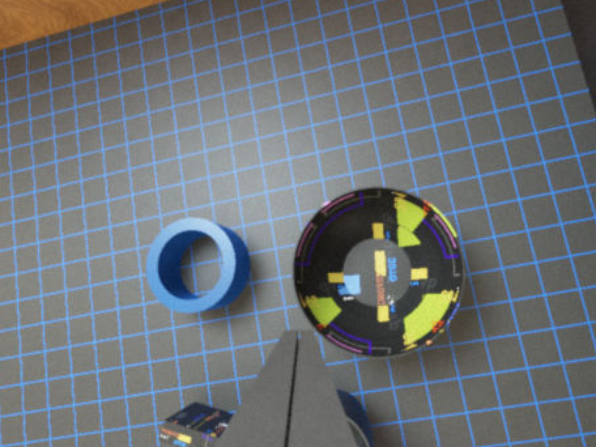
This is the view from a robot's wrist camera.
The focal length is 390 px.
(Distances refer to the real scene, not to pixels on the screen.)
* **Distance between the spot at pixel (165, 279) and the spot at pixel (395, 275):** 256 millimetres
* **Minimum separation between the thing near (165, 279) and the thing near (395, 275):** 72 millimetres
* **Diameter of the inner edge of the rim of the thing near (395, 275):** 157 millimetres
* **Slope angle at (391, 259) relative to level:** 0°
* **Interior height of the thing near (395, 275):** 68 millimetres
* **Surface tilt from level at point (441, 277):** 57°
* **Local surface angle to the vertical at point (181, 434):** 89°
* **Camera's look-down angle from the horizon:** 74°
